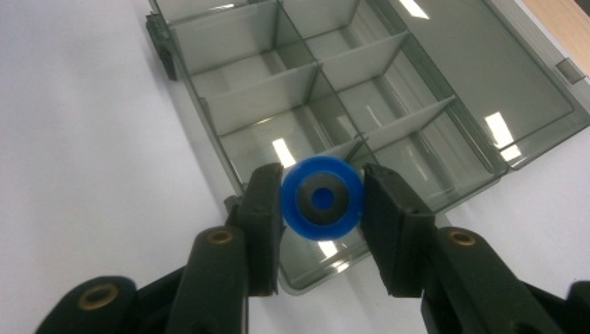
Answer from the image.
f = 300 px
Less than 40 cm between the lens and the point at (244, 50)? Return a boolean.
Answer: true
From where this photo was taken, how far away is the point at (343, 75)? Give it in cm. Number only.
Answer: 18.6
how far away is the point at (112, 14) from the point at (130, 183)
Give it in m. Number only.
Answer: 0.123
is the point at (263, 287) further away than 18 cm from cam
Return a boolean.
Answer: false
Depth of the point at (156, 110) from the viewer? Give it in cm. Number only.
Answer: 18.4
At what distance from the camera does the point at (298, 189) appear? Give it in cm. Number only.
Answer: 8.7
